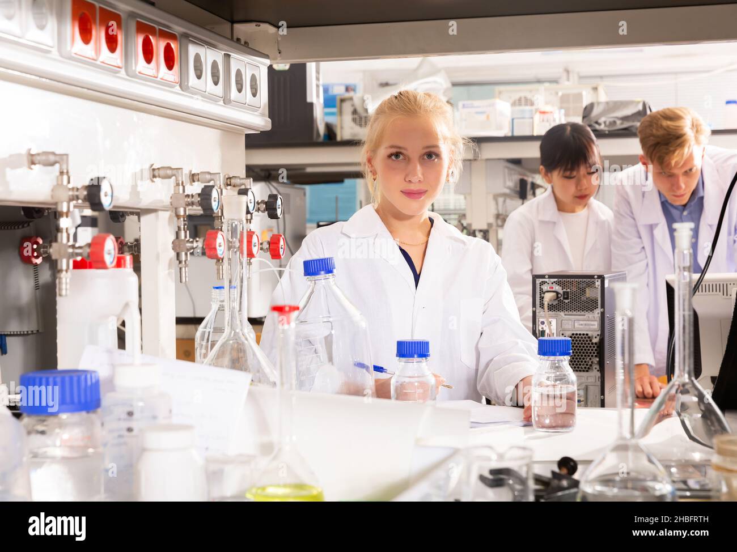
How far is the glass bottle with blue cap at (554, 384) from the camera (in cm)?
122.1
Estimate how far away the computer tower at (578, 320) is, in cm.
199.5
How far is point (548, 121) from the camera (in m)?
3.988
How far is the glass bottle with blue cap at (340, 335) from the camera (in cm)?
114.5
